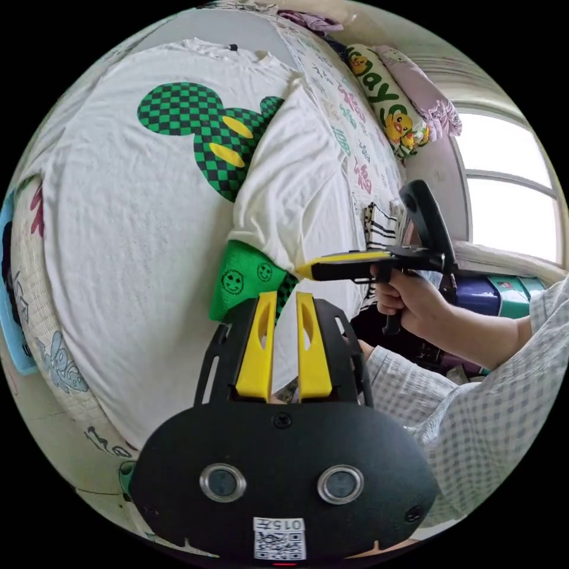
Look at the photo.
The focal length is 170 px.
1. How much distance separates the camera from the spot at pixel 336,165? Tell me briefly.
The depth of the spot at pixel 336,165 is 12.2 inches.
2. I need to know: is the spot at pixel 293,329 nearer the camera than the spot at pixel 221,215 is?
No
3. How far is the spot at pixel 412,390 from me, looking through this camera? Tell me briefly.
The camera sees the spot at pixel 412,390 at a depth of 12.8 inches.
